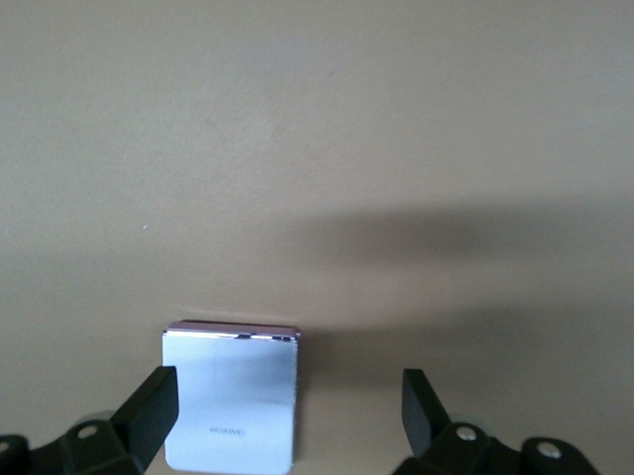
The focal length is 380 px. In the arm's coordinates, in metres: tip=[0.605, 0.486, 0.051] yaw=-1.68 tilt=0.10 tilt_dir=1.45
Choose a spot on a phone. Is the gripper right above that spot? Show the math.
Phone: pixel (236, 368)
Spot straight below the gripper: (309, 333)
Offset right in the picture ≈ -0.037 m
Offset up in the picture ≈ -0.013 m
Picture right, in the arm's axes = (cos(yaw), sin(yaw)) = (cos(-1.68), sin(-1.68)) = (-0.109, -0.994)
Picture up, in the arm's axes = (-sin(yaw), cos(yaw)) = (0.994, -0.109)
Move = offset right × picture right + offset up × picture up = -0.037 × (-0.109, -0.994) + (-0.013) × (0.994, -0.109) = (-0.009, 0.038) m
Goal = tip + move = (0.605, 0.486) + (-0.009, 0.038) = (0.596, 0.524) m
Length of the move = √((-0.009)² + 0.038²) = 0.039 m
Lined up (within 0.02 m)? 0.039 ≥ 0.02, so no
